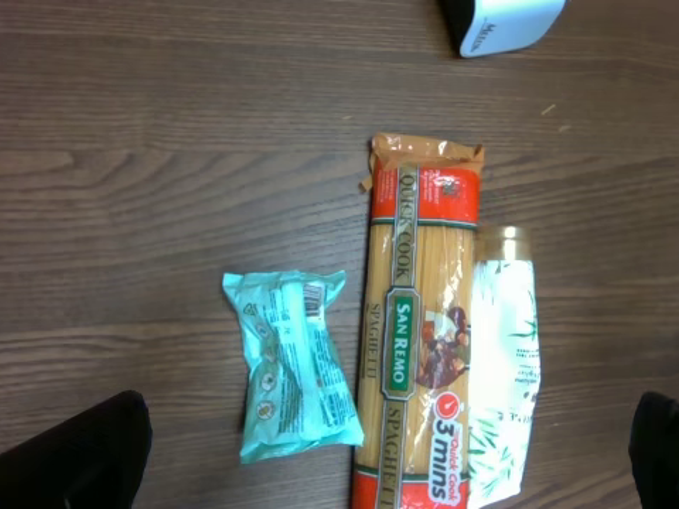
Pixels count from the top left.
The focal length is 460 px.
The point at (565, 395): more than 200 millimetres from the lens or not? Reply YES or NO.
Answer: YES.
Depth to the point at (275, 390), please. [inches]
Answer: About 12.5 inches.
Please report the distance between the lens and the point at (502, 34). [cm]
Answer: About 38.2 centimetres.
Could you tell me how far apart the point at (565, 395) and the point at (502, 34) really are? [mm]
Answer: About 315 millimetres.
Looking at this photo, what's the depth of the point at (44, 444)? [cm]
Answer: About 7.6 centimetres.
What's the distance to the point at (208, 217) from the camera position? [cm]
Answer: About 35.0 centimetres.
